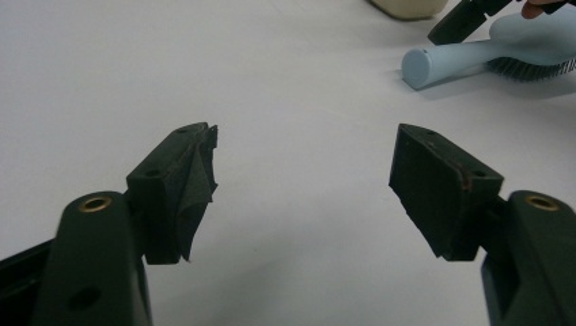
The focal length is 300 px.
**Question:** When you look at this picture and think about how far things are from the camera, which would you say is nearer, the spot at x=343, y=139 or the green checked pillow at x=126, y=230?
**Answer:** No green checked pillow in view

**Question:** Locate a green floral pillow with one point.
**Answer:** Green floral pillow not visible

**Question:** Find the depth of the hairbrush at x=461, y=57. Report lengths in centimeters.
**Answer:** 24.6 cm

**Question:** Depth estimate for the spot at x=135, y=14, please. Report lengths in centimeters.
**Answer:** 26.0 cm

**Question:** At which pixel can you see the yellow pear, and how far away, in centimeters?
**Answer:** No yellow pear in this image

